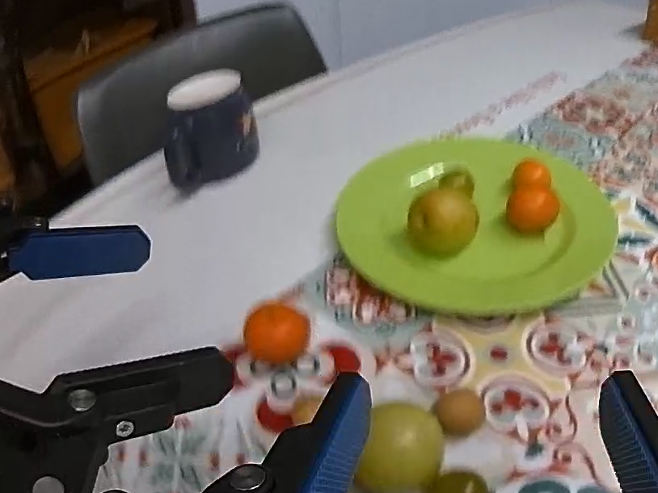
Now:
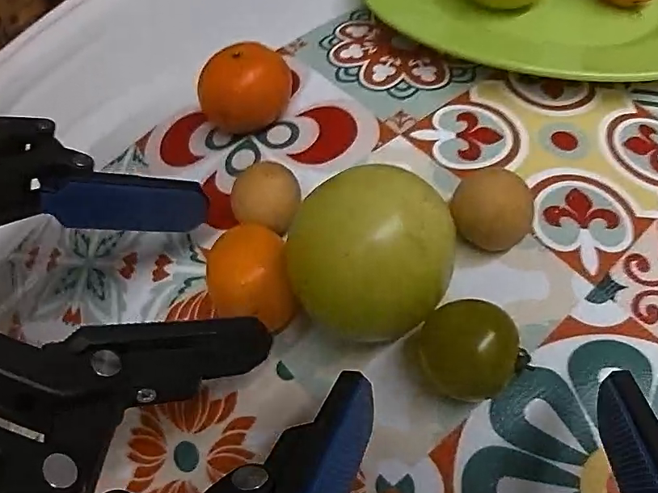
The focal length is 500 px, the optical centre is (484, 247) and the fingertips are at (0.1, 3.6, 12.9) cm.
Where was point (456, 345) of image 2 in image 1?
[452, 492]
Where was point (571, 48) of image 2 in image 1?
[497, 281]
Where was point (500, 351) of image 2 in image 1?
out of view
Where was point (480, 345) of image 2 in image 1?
[466, 490]
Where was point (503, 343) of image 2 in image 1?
[478, 488]
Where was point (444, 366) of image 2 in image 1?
out of view
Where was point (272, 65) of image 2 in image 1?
[296, 321]
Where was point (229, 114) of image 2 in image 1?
[269, 353]
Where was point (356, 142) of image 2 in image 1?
[361, 370]
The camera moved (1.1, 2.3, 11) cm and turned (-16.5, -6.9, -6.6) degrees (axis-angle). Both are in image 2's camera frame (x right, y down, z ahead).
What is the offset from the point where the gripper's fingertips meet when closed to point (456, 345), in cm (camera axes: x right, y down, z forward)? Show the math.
In image 1: (452, 492)
Lens distortion: too large to triangulate
Depth by eye ≈ 12.8 cm
Right of the camera = (x - centre x) · depth / focal length = (456 - 484) · 12.8 / 500 = -0.7 cm
Down from the camera = (y - centre y) · depth / focal length = (345 - 247) · 12.8 / 500 = 2.5 cm
From the fingertips = (right, down, depth) - fingertips = (-0.7, 2.5, 12.8) - (0.1, 3.6, 12.9) = (-0.8, -1.1, -0.1) cm
Between the fingers? maybe
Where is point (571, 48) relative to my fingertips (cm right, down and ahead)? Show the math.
In image 1: (497, 281)
Lens distortion: too large to triangulate
Depth by eye ≈ 22.1 cm
Right of the camera ≈ 4.1 cm
Down from the camera ≈ -9.4 cm
From the fingertips = (right, down, depth) - fingertips = (4.1, -9.4, 22.1) - (0.1, 3.6, 12.9) = (4.0, -13.0, 9.2) cm
Between the fingers? no
